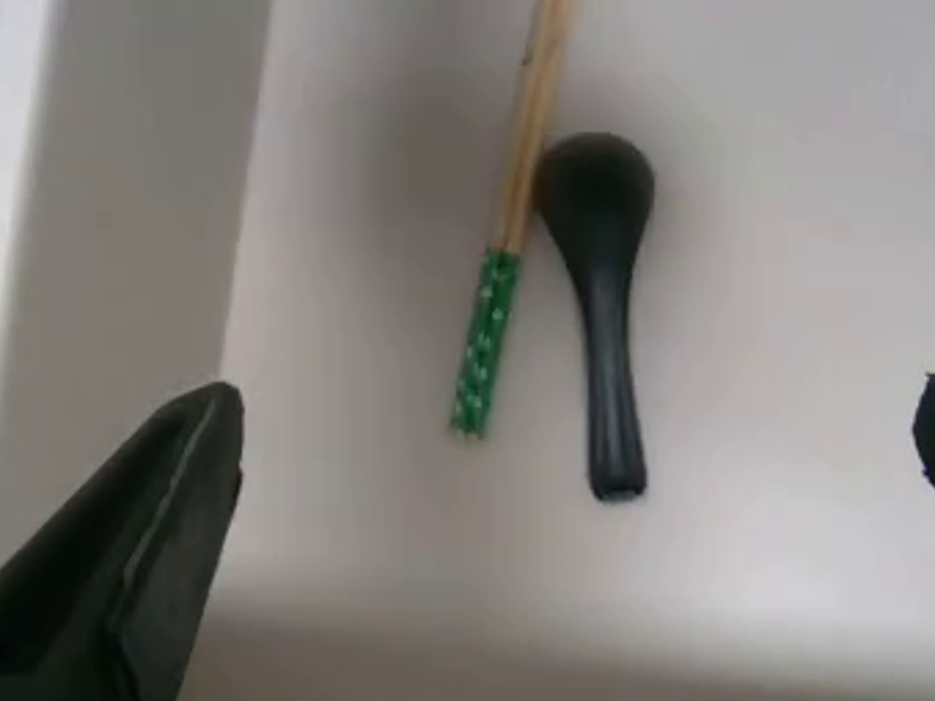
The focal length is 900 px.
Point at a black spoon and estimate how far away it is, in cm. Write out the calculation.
Location: (592, 180)
Edge pixels: (595, 136), (595, 493)
Apparent size = 493 - 136 = 357 px
True size ~ 13.9 cm
Distance from the camera = focal length * true size / apparent size = 900 * 13.9 / 357 = 35.0 cm
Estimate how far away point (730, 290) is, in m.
0.360
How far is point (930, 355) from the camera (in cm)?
35.5
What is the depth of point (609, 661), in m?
0.351
